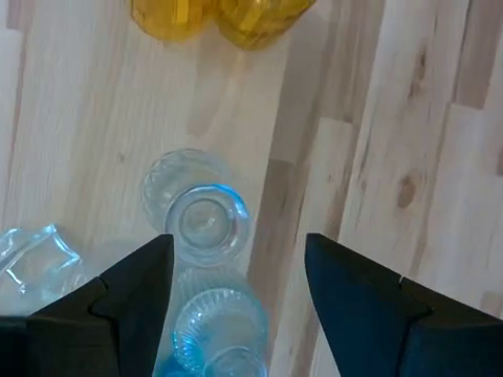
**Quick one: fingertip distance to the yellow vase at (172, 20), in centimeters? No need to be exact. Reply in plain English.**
Straight-line range from the fingertips to the yellow vase at (172, 20): 19 cm.

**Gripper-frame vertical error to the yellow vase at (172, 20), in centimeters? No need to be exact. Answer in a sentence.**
The TCP, moving up or down in gripper coordinates to center on the yellow vase at (172, 20), needs to go 9 cm up.

